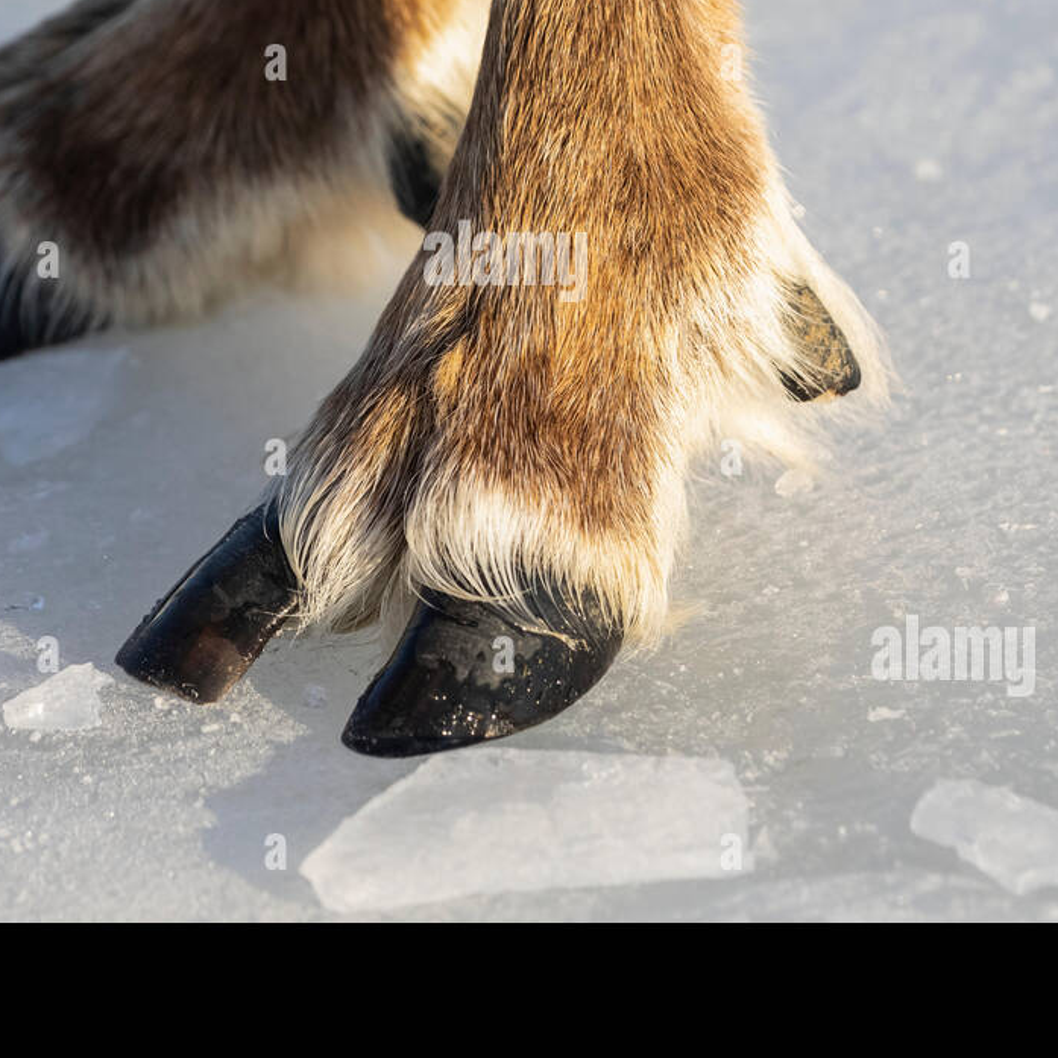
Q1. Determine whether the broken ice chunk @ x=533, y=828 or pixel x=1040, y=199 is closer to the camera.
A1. the broken ice chunk @ x=533, y=828

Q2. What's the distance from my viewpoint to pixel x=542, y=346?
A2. approx. 690 mm

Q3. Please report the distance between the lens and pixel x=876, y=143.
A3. approx. 923 mm

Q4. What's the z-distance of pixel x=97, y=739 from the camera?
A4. approx. 686 mm

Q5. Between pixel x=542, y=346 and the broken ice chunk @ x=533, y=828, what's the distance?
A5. approx. 109 mm

